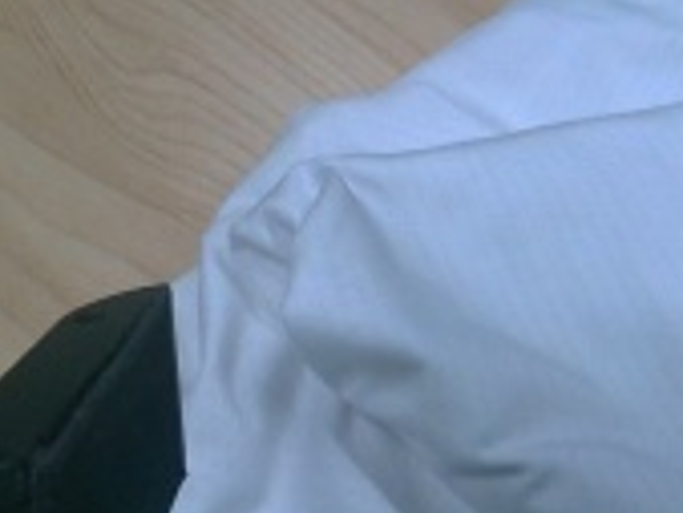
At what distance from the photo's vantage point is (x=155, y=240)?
216mm

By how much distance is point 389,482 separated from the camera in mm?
180

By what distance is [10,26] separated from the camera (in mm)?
252

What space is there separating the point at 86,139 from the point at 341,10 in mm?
81

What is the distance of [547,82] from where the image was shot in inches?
8.13

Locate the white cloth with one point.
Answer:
(559, 337)

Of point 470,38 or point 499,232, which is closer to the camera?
point 499,232

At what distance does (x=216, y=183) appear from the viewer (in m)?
0.225

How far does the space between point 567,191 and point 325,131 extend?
7.0 centimetres

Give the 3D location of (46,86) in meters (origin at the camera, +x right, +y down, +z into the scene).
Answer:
(-0.078, -0.045, 0.241)

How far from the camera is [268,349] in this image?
19.8 cm

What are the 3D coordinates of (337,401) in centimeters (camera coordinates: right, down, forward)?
(0.0, 3.2, 19.2)

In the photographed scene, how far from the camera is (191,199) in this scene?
8.75 inches

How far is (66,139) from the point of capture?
0.760ft

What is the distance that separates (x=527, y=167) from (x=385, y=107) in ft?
0.184

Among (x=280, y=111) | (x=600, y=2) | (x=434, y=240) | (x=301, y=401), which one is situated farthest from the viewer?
(x=280, y=111)

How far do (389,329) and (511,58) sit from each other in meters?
0.088

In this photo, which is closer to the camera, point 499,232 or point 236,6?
point 499,232
